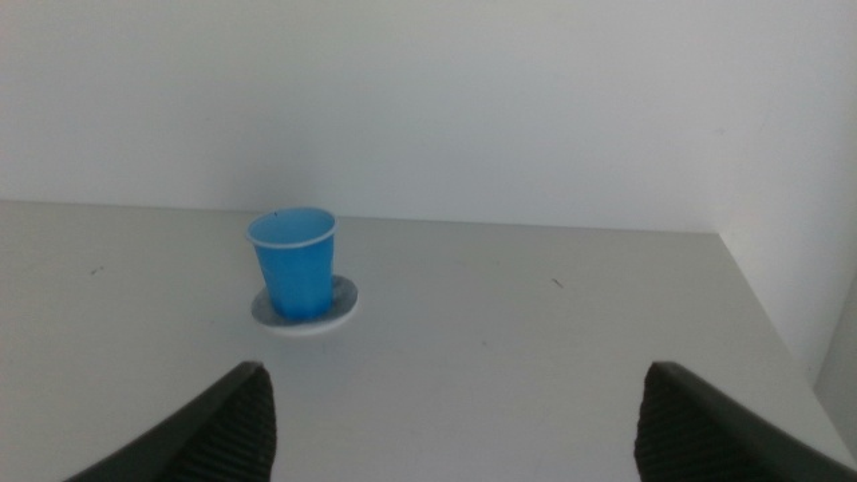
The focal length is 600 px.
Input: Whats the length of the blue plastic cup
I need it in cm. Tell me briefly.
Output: Roughly 9.1 centimetres.
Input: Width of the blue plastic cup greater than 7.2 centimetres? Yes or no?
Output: no
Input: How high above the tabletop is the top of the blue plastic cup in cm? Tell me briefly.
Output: Its top is 8.0 centimetres up.
